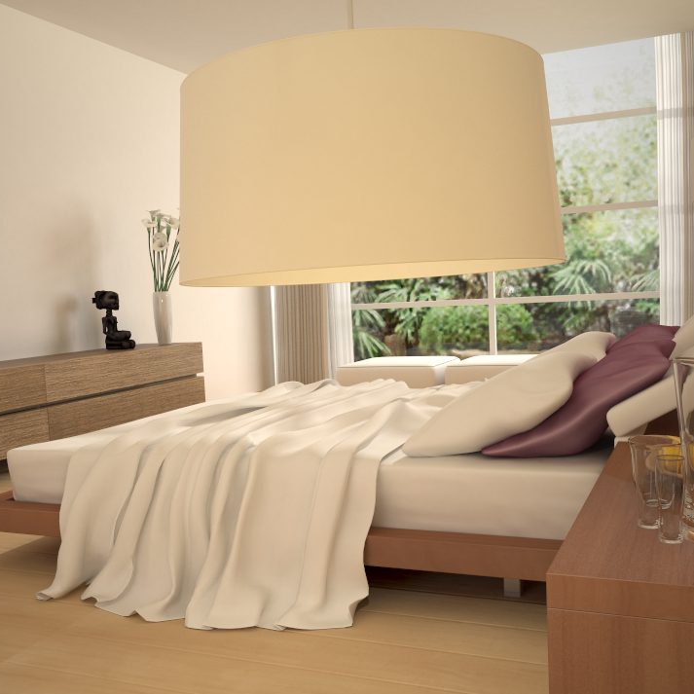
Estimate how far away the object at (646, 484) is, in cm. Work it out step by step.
Edge pixels: (644, 444), (643, 527)
Physical size: about 16.0 cm
Size in pixels = sqrt((644 - 643)^2 + (527 - 444)^2) = 83 px
Focal length: about 860 px
Depth = focal length * physical size / size in pixels = 860 * 16.0 / 83 = 165.8 cm
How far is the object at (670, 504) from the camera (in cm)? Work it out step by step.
Edge pixels: (669, 455), (668, 543)
Physical size: about 15.9 cm
Size in pixels = sqrt((669 - 668)^2 + (543 - 455)^2) = 88 px
Depth = focal length * physical size / size in pixels = 860 * 15.9 / 88 = 155.4 cm
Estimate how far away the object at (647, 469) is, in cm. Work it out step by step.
Edge pixels: (652, 434), (652, 495)
Physical size: about 12.6 cm
Size in pixels = 495 - 434 = 61 px
Depth = focal length * physical size / size in pixels = 860 * 12.6 / 61 = 177.6 cm
